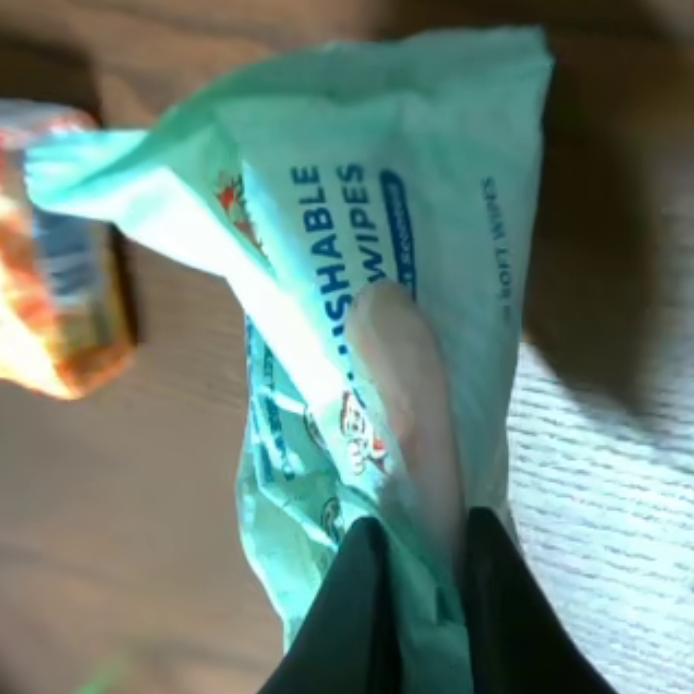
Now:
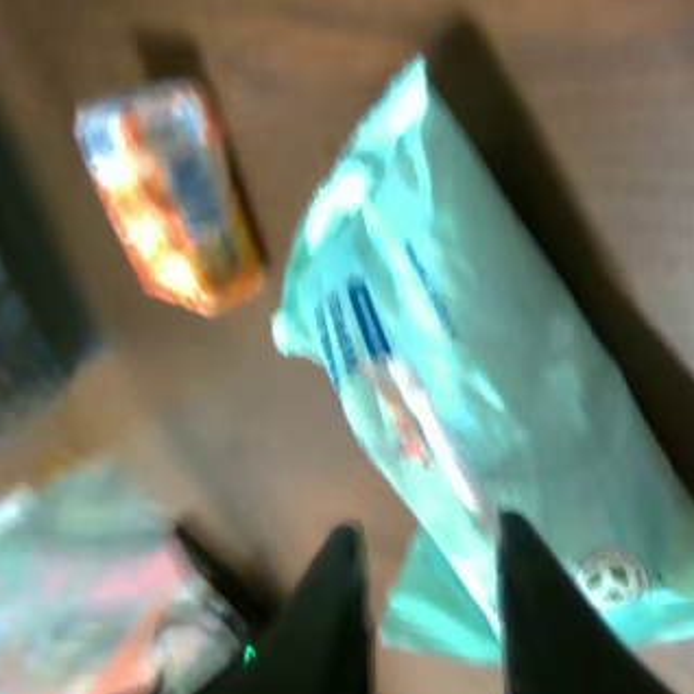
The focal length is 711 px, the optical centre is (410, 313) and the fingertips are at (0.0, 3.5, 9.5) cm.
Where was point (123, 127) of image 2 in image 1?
out of view
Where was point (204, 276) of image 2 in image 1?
[58, 351]
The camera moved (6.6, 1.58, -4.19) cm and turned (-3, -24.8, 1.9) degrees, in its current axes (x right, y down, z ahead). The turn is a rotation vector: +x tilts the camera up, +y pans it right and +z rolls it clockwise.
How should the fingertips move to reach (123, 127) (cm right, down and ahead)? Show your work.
In image 1: out of view, so can't triangulate
Depth ≈ 22.0 cm
Right of the camera = (x − centre x) × depth / focal length = (123 − 410) × 22.0 / 711 = -8.9 cm
Down from the camera = (y − centre y) × depth / focal length = (127 − 313) × 22.0 / 711 = -5.8 cm
From the fingertips = (right, down, depth) − fingertips = (-8.9, -5.8, 22.0) − (0.0, 3.5, 9.5) = (-8.9, -9.3, 12.5) cm
Would the fingertips close on that exact spot? no
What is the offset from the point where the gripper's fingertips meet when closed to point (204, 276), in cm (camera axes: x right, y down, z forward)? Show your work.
In image 1: (58, 351)
Lens distortion: small
With the camera's turn undone = (58, 351) rotated by (3, 24.8, -1.9) degrees = (392, 317)
Disparity in x = 392 − 204 = 188 px
Pixels from centre = 392 − 410 = -18 px
Depth = (focal length × move right − pixels from centre × move ahead) / disparity = (711 × 6.6 − (-18) × (-4.19)) / 188 = (4692.6 − 75.42) / 188 = 4617.18 / 188 = 24.6 cm
Right of the camera = (x − centre x) × depth / focal length = (204 − 410) × 24.6 / 711 = -7.1 cm
Down from the camera = (y − centre y) × depth / focal length = (276 − 313) × 24.6 / 711 = -1.3 cm
From the fingertips = (right, down, depth) − fingertips = (-7.1, -1.3, 24.6) − (0.0, 3.5, 9.5) = (-7.1, -4.8, 15.1) cm
Would the fingertips close on that exact spot? no
